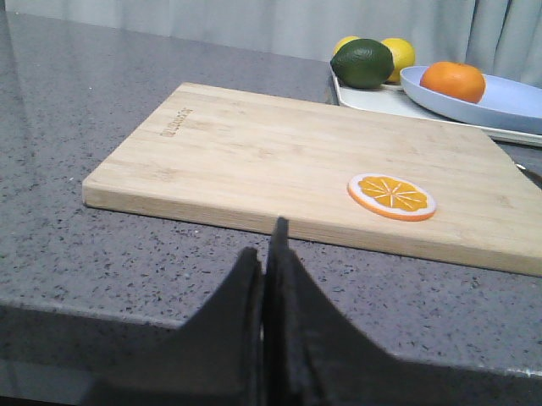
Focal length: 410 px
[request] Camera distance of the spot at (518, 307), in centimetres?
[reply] 22.8 cm
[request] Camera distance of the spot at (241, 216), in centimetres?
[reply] 25.1 cm
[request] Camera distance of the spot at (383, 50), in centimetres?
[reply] 57.0 cm
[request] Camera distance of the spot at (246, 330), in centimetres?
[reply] 8.0 cm
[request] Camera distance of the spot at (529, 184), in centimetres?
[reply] 33.9 cm
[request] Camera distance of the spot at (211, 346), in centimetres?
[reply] 6.9 cm
